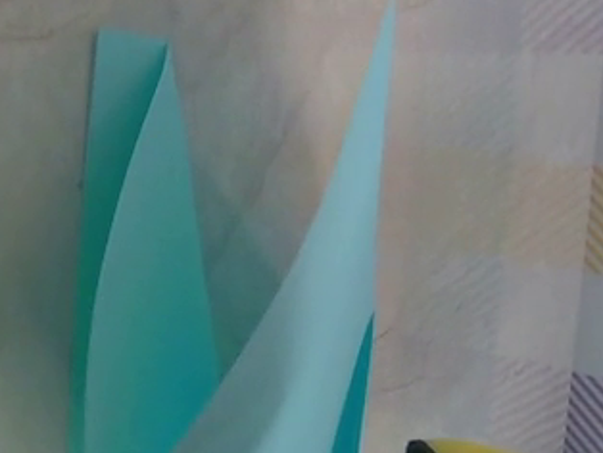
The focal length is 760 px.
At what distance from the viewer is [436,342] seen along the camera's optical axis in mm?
292

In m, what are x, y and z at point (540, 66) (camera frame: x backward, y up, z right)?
(-0.383, 0.078, 0.114)

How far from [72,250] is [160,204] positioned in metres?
0.022

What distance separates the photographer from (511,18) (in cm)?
32.9

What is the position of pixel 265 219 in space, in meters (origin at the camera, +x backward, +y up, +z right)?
(-0.167, 0.002, -0.008)

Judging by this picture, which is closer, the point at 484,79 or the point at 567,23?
the point at 484,79

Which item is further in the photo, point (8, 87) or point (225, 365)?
point (225, 365)

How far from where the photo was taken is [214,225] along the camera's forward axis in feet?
0.488

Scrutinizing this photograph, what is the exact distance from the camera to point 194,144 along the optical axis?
0.456ft

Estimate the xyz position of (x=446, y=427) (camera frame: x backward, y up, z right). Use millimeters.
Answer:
(-318, -80, 56)

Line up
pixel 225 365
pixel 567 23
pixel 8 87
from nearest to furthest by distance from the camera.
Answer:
pixel 8 87, pixel 225 365, pixel 567 23

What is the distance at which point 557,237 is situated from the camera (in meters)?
0.482

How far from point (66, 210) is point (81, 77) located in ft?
0.067

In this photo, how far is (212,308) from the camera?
0.498 feet

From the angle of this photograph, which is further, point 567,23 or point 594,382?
point 594,382

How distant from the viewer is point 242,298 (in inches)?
6.40

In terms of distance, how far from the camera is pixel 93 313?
4.72 inches

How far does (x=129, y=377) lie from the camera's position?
130 mm

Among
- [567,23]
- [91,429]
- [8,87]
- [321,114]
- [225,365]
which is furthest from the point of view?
[567,23]

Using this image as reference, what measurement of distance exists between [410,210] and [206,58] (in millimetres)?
123

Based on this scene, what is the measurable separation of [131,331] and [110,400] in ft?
0.040

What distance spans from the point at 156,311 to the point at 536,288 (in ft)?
1.150

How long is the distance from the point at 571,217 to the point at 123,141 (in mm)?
442
